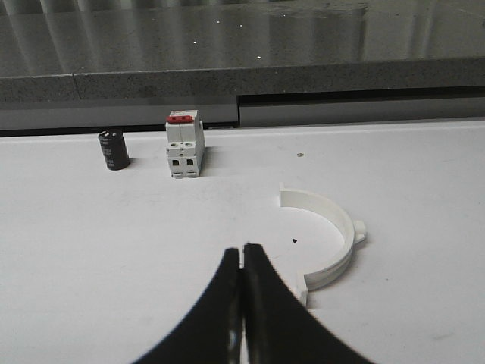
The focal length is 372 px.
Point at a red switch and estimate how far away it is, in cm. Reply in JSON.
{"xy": [183, 145], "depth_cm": 44.9}
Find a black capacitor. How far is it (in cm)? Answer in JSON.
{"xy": [115, 149], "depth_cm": 47.5}
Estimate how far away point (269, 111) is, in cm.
57.2
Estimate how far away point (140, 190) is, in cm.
45.0
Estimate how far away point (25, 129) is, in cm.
60.3
